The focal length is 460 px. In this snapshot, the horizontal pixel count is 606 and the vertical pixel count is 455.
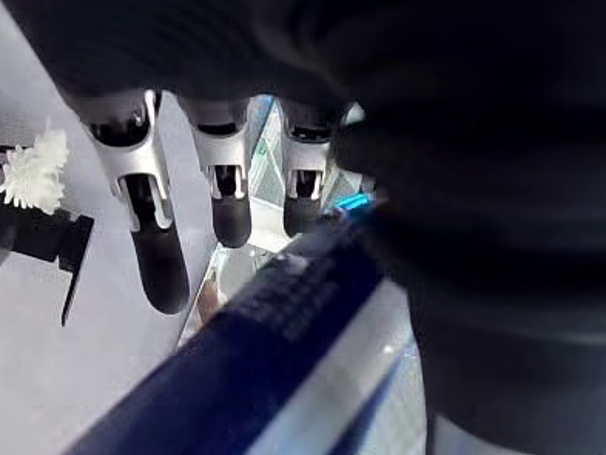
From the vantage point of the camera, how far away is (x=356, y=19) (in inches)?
2.34

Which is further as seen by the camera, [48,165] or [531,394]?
[48,165]

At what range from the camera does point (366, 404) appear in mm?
75

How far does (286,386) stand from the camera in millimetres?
67

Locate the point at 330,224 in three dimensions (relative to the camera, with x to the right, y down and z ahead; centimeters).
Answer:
(0.5, 0.0, 9.0)

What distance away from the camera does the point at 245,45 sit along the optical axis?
0.250 ft

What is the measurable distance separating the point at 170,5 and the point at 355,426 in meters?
0.070

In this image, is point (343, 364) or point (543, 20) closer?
point (543, 20)

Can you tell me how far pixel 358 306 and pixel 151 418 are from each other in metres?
0.036

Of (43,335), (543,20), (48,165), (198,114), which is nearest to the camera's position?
(543,20)

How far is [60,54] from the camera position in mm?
83

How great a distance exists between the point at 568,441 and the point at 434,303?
2.5 cm

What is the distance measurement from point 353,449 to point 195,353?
0.102ft

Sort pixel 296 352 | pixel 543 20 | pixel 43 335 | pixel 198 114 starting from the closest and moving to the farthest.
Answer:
pixel 543 20 < pixel 296 352 < pixel 198 114 < pixel 43 335

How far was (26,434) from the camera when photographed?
0.645m

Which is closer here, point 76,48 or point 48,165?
point 76,48

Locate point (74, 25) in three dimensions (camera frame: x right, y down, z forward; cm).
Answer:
(-3.5, -3.1, 7.7)

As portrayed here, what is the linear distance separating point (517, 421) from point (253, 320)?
0.132ft

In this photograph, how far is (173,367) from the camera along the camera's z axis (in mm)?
70

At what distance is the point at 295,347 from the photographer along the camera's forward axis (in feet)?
0.231

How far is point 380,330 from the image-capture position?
0.078 meters

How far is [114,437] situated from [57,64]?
64 millimetres

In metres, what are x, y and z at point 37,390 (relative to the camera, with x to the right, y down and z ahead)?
(-0.376, 0.231, 0.625)
